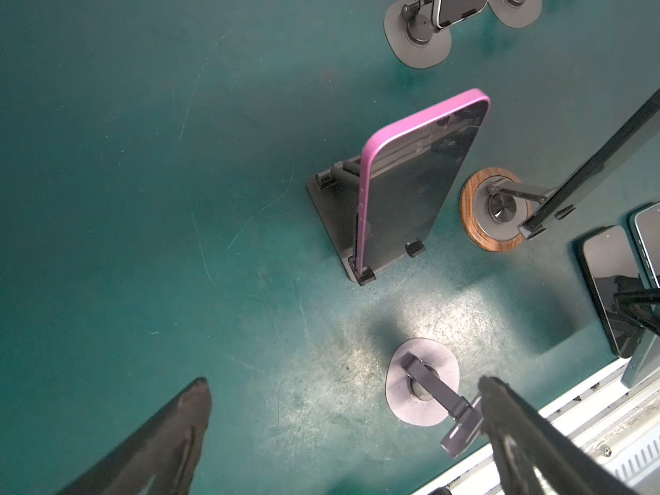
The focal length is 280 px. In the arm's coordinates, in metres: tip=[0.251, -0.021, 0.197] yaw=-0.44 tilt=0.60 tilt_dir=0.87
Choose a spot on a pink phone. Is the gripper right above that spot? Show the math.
Pink phone: pixel (420, 147)
Where the gripper would land: (308, 315)
Offset right in the image ≈ 0.044 m
Offset up in the image ≈ 0.097 m
Image right, in the arm's axes = (cos(yaw), sin(yaw)) = (cos(-0.44), sin(-0.44)) = (0.905, -0.426)
Image up, in the arm's axes = (-sin(yaw), cos(yaw)) = (0.426, 0.905)
Move = offset right · image right + offset up · image up = 0.044 · (0.905, -0.426) + 0.097 · (0.426, 0.905) = (0.081, 0.069) m
Goal = tip + move = (0.251, -0.021) + (0.081, 0.069) = (0.332, 0.048) m
Length of the move = √(0.081² + 0.069²) = 0.106 m
Lined up (within 0.02 m)? 0.106 ≥ 0.02, so no
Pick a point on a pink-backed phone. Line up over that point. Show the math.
Pink-backed phone: pixel (470, 97)
Where the gripper would land: (308, 315)
Offset right in the image ≈ 0.064 m
Offset up in the image ≈ 0.117 m
Image right, in the arm's axes = (cos(yaw), sin(yaw)) = (cos(-0.44), sin(-0.44)) = (0.905, -0.426)
Image up, in the arm's axes = (-sin(yaw), cos(yaw)) = (0.426, 0.905)
Move = offset right · image right + offset up · image up = 0.064 · (0.905, -0.426) + 0.117 · (0.426, 0.905) = (0.108, 0.079) m
Goal = tip + move = (0.251, -0.021) + (0.108, 0.079) = (0.359, 0.058) m
Length of the move = √(0.108² + 0.079²) = 0.134 m
Lined up before the move (within 0.02 m)? 0.134 ≥ 0.02, so no
